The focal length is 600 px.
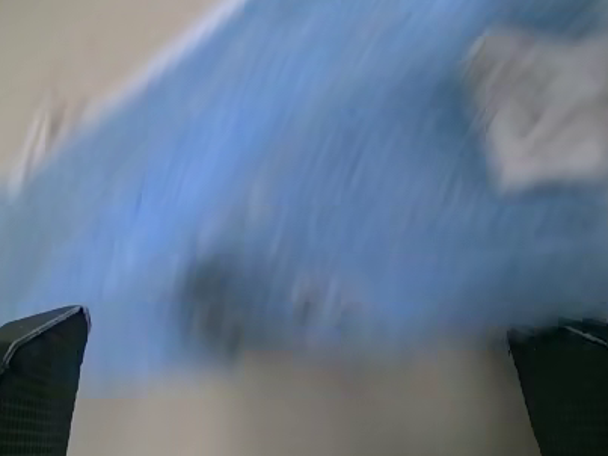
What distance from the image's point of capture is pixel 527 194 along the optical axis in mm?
84

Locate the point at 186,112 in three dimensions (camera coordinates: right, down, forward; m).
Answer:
(-0.034, -0.033, 0.170)

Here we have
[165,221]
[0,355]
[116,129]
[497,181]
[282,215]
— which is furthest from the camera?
[116,129]

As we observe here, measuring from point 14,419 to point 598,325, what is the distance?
7.5 centimetres

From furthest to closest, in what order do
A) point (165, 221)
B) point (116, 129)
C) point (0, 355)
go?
point (116, 129) > point (165, 221) > point (0, 355)

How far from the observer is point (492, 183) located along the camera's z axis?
0.09 m

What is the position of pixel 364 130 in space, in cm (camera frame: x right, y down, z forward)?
(1.1, -1.7, 11.1)

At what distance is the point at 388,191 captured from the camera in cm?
10.2

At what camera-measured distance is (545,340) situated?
8.4cm

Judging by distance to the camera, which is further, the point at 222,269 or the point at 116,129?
the point at 116,129

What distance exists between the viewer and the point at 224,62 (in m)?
0.16

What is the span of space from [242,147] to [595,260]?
0.269ft

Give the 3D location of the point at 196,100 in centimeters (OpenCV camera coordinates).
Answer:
(-3.0, -3.6, 16.8)

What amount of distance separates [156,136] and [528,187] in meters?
0.12

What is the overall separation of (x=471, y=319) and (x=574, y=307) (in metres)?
0.01

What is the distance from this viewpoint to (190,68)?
0.18m

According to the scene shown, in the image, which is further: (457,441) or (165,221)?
(165,221)

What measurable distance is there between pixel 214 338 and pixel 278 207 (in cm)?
3.1

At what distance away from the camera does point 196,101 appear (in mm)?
167

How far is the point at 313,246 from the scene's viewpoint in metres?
0.11

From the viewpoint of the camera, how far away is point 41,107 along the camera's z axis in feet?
0.85

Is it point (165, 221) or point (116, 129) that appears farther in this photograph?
point (116, 129)

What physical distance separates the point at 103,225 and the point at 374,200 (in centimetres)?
10.9
